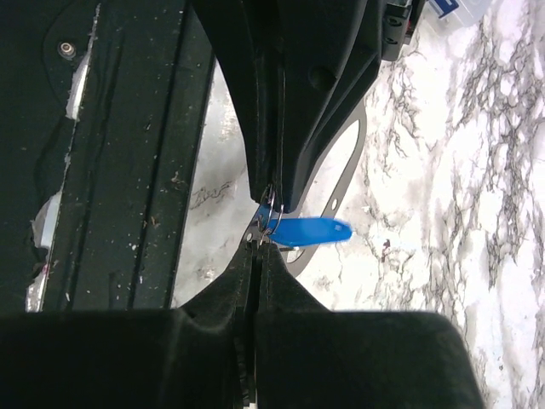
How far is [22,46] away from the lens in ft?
0.775

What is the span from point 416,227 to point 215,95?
253 millimetres

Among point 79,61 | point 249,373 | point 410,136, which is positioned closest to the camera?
point 249,373

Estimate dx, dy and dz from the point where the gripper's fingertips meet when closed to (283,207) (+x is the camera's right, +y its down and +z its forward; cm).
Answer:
(1.0, -1.9, 0.6)

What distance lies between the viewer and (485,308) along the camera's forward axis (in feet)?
1.343

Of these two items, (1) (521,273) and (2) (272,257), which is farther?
(1) (521,273)

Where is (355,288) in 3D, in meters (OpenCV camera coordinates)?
(0.082, 0.083, 0.340)

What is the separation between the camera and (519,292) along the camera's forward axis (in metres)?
0.432

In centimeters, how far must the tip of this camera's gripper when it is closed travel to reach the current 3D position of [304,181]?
3.8

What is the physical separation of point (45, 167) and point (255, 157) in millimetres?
190

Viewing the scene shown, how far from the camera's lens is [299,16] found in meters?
0.081

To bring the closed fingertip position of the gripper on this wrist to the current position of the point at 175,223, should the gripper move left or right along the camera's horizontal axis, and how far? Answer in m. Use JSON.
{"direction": "left", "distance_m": 0.079}

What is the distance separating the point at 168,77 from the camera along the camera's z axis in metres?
0.278

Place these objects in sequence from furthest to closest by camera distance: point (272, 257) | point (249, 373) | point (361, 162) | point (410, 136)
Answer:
point (410, 136) > point (361, 162) > point (272, 257) > point (249, 373)

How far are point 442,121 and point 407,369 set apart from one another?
0.410m

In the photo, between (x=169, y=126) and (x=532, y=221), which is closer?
(x=169, y=126)

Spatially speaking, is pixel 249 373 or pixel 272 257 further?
pixel 272 257

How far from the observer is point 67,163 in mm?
248

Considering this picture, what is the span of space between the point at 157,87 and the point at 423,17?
303 millimetres

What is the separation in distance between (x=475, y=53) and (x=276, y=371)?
0.486 m

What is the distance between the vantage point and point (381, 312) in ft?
0.112

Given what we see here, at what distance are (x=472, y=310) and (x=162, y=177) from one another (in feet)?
1.265

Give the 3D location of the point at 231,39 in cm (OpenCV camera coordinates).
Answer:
(-1.3, -5.0, 9.9)

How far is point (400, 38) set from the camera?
0.121 metres

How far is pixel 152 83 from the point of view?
272mm

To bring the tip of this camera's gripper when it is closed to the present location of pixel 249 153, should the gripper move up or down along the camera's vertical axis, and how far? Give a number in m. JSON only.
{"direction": "up", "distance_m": 0.042}

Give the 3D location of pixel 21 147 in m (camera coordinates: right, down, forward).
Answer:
(-0.182, -0.042, 0.237)
